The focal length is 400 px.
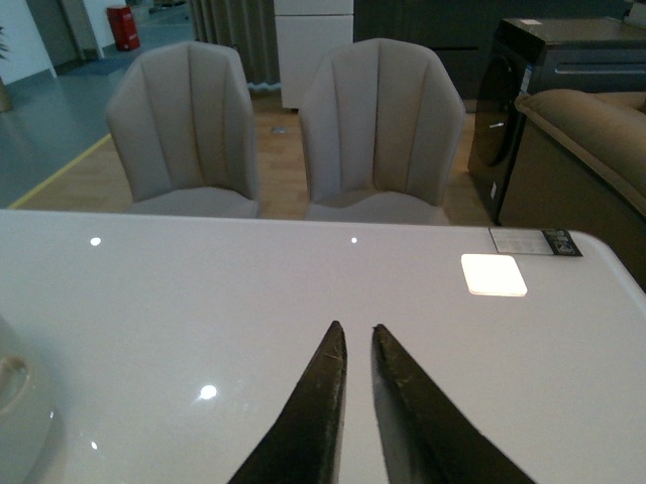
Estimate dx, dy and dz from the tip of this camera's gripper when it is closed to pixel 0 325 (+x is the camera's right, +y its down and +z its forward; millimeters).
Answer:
(-301, 49, 261)

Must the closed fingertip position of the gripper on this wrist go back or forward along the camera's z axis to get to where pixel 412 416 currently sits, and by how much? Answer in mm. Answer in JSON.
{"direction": "back", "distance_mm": 31}

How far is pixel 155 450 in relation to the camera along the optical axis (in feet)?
1.327

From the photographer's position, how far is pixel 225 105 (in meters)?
1.149

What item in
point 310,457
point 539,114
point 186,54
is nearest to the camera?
point 310,457

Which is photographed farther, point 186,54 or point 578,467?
point 186,54

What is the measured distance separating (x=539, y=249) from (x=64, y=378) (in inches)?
28.16

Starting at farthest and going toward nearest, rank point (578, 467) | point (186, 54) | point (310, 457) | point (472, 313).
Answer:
point (186, 54), point (472, 313), point (578, 467), point (310, 457)

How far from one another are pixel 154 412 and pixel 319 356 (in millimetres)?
431

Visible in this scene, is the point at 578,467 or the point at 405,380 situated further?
the point at 578,467

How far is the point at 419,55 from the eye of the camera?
1.088 meters

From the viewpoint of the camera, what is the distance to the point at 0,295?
23.34 inches

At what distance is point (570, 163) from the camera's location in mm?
1321

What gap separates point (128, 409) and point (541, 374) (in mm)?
482

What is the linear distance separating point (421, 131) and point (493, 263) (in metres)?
0.613

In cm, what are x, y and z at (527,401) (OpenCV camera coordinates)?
(23.2, 17.6, 45.2)

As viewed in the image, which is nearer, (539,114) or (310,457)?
(310,457)

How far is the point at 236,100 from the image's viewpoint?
3.722 feet

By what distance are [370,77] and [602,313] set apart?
2.773 ft

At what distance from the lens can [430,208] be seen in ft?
4.131

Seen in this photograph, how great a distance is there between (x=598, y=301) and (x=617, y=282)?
0.065 metres

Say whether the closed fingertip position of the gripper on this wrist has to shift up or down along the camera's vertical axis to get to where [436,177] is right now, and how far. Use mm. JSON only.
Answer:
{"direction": "up", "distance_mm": 228}

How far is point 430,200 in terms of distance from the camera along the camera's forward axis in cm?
124.9

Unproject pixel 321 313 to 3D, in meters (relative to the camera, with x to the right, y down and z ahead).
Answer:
(-0.003, 0.093, 0.566)

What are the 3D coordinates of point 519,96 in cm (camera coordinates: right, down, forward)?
(83.4, -64.2, 169.6)

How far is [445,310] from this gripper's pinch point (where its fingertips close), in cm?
50.2

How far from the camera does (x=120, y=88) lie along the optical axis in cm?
112.6
